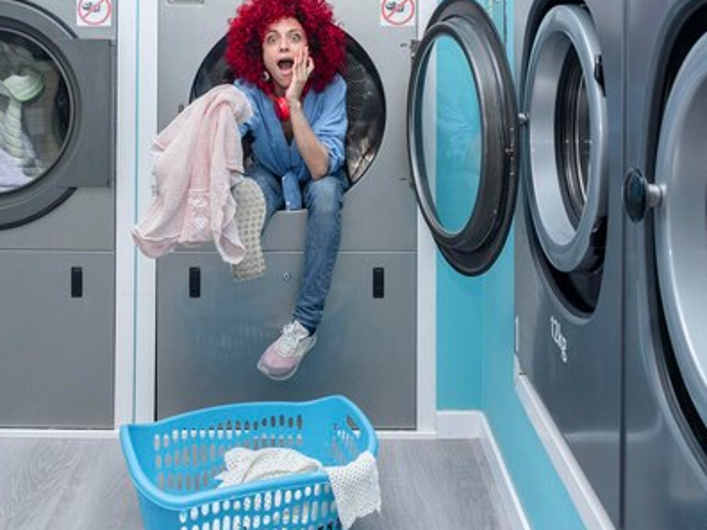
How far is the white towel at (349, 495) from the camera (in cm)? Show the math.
Endpoints: (331, 466), (349, 528)
Actual span ≈ 14.3 cm
Span in the image = √((349 − 331)² + (528 − 466)²) = 65 px
Focal length ≈ 990 px
Depth = focal length × actual span ÷ span in the image = 990 × 14.3 ÷ 65 = 217.8 cm
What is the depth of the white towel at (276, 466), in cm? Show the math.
Endpoints: (217, 479), (319, 462)
Actual span ≈ 25.7 cm
Span in the image = √((319 − 217)² + (479 − 462)²) = 103 px
Depth = focal length × actual span ÷ span in the image = 990 × 25.7 ÷ 103 = 247.0 cm
